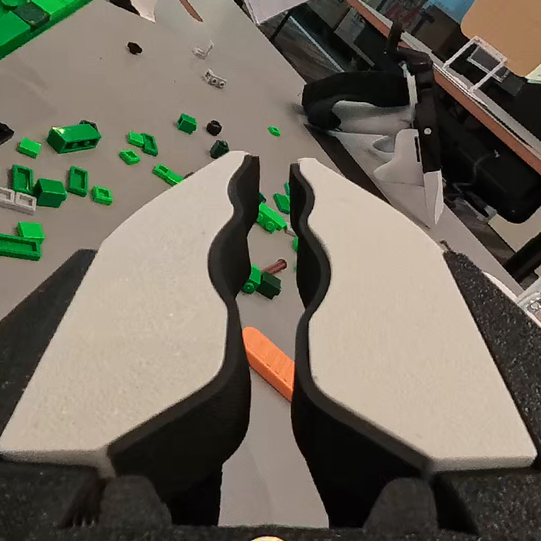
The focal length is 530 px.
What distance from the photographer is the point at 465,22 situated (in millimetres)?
1812

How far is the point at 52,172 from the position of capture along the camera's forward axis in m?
0.23

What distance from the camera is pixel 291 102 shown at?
515 millimetres

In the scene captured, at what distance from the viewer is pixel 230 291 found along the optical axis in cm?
10.1

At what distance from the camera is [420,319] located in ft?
0.27
